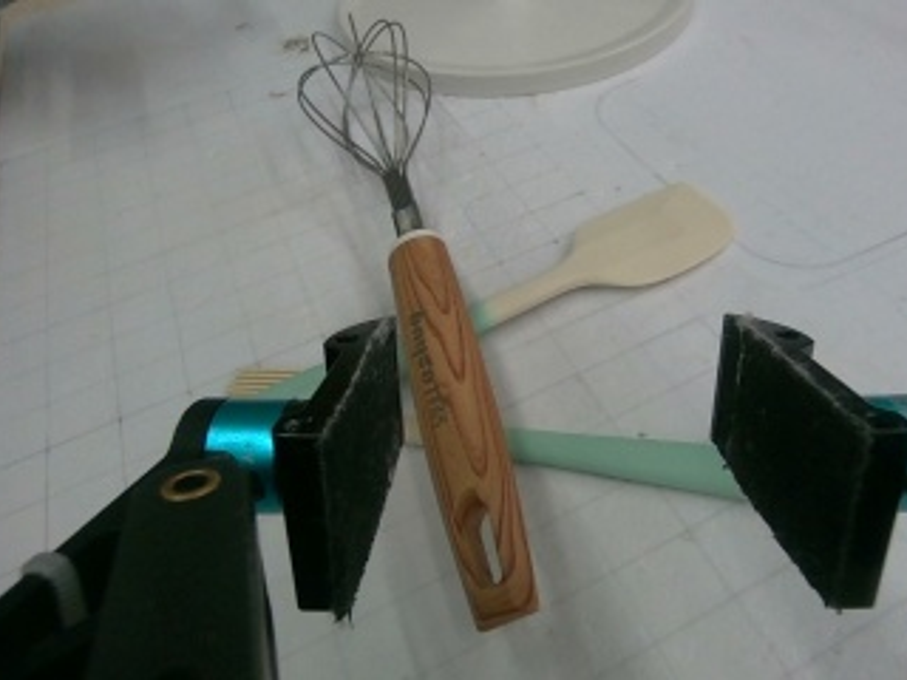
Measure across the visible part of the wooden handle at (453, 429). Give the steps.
True span ≈ 2.0 cm
Endpoints: (422, 438), (496, 419)
Span in the image = √((496 - 422)² + (438 - 419)²) = 76 px
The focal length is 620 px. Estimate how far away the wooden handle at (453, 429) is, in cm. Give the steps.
Depth = focal length × true span / span in the image = 620 × 2.0 / 76 = 16.3 cm
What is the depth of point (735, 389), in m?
0.10
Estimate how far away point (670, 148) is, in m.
0.27
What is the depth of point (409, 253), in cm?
19.6
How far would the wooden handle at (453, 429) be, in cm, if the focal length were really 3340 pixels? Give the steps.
Depth = focal length × true span / span in the image = 3340 × 2.0 / 76 = 87.9 cm
